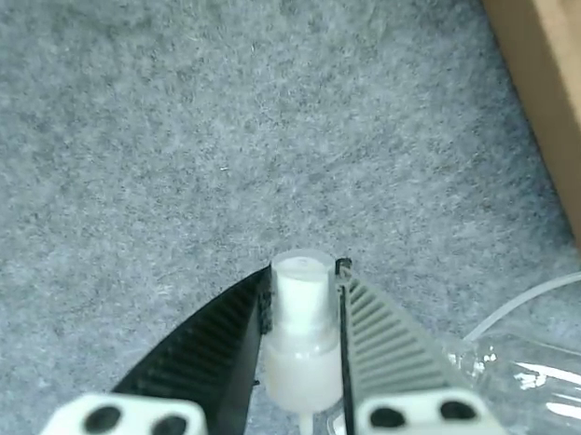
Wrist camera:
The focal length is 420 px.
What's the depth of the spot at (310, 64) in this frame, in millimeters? ~148 mm
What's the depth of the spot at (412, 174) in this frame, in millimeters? ~159 mm
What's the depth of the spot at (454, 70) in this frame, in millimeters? ~145 mm
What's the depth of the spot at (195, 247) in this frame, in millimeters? ~179 mm
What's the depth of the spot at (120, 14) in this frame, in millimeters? ~148 mm
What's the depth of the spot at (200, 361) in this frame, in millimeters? ~94 mm
